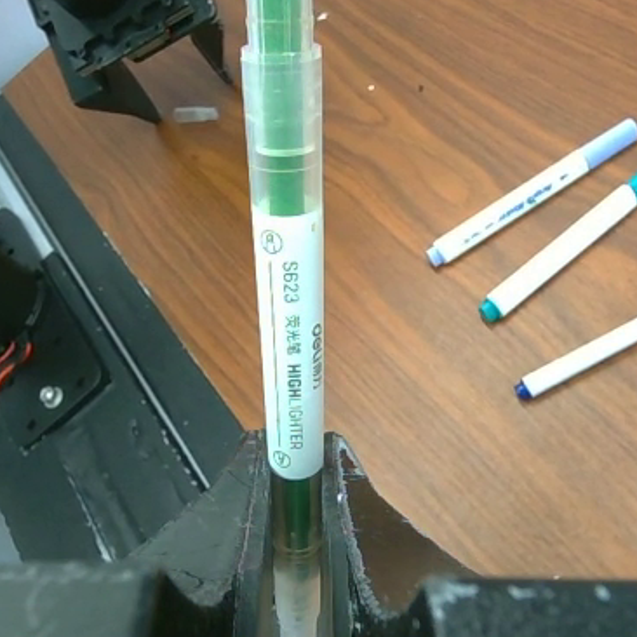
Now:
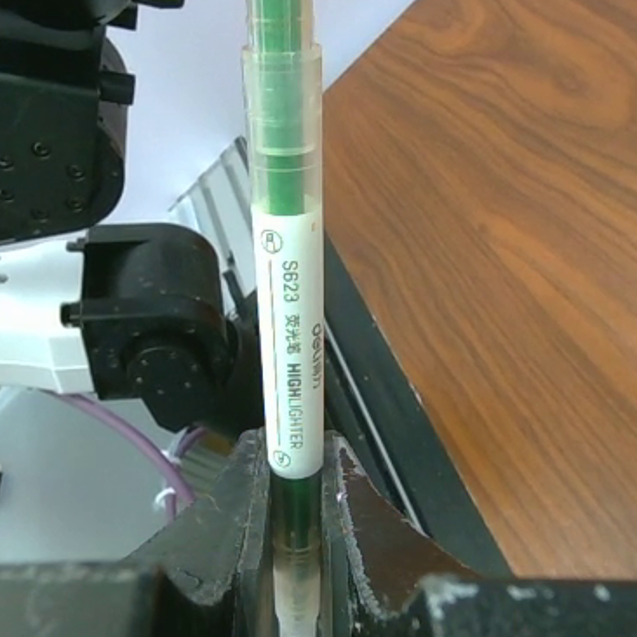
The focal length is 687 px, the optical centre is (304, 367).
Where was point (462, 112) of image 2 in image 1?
[174, 67]
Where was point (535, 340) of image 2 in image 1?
[237, 238]
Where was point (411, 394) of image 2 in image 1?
[141, 291]
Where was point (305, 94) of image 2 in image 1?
moved
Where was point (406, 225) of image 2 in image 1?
[130, 159]
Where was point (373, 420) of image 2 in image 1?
[109, 316]
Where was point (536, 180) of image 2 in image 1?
[234, 120]
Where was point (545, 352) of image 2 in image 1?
[245, 245]
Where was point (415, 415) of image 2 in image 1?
[145, 306]
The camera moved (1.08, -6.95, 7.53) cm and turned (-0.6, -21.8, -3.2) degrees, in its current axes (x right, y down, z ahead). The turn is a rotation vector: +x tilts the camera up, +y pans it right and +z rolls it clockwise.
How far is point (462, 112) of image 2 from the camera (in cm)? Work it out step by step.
In image 1: (174, 67)
Lens distortion: small
With the camera's turn undone = (174, 67) rotated by (0.6, 21.8, 3.2) degrees = (456, 57)
Parallax in y = 57 - 112 = -55 px
Pixels from centre = 57 - 367 = -310 px
Depth = (focal length * move down - pixels from centre * move ahead) / parallax = (687 * (-6.95) - (-310) * 7.53) / (-55) = (-4774.65 - (-2334.3)) / (-55) = -2440.35 / (-55) = 44.4 cm
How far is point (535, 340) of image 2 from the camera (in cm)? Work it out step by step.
In image 1: (237, 238)
Lens distortion: small
With the camera's turn undone = (237, 238) rotated by (0.6, 21.8, 3.2) degrees = (512, 229)
Parallax in y = 229 - 340 = -111 px
Pixels from centre = 229 - 367 = -138 px
Depth = (focal length * move down - pixels from centre * move ahead) / parallax = (687 * (-6.95) - (-138) * 7.53) / (-111) = (-4774.65 - (-1039.14)) / (-111) = -3735.51 / (-111) = 33.7 cm
